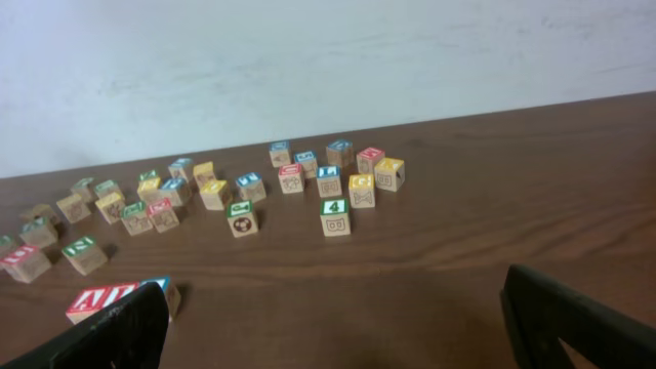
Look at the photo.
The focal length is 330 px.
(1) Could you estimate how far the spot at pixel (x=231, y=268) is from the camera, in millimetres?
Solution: 361 millimetres.
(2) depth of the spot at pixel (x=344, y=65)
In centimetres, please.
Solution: 56.3 centimetres.
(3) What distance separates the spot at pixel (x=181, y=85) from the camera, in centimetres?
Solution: 58.9 centimetres.
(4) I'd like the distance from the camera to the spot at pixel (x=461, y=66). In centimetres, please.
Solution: 55.8 centimetres.
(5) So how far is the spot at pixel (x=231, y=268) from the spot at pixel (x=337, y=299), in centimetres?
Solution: 12.8 centimetres.
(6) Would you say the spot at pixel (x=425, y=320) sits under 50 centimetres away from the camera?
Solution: Yes.
